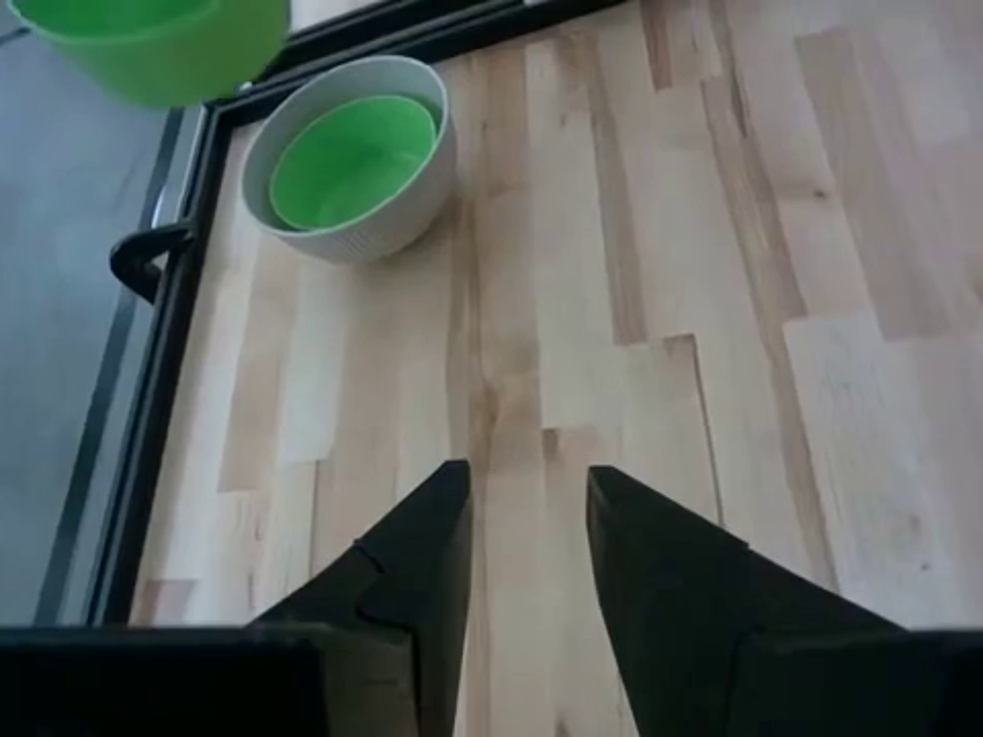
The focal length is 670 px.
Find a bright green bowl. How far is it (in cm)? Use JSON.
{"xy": [355, 156], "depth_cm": 48.4}
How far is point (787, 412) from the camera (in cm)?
32.7
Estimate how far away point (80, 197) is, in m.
2.378
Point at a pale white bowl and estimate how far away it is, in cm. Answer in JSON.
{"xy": [388, 228], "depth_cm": 40.4}
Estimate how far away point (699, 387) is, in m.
0.348
